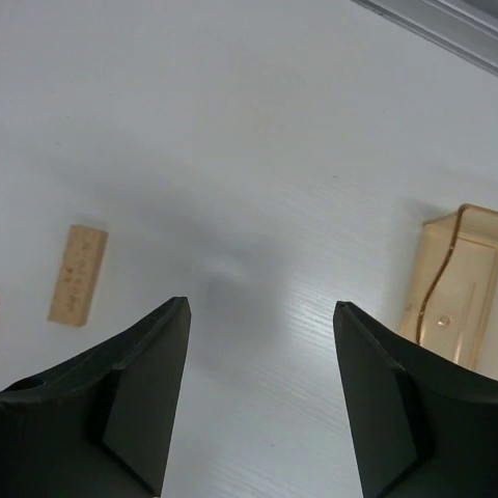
(1) Sorting detections by x ascending, would the translucent tan tray at column 490, row 267 come after or before an object sitting exactly at the image centre?
Solution: after
(2) In the unaltered camera image, is the block at column 86, row 243 to the left or right of the gripper?
Solution: left
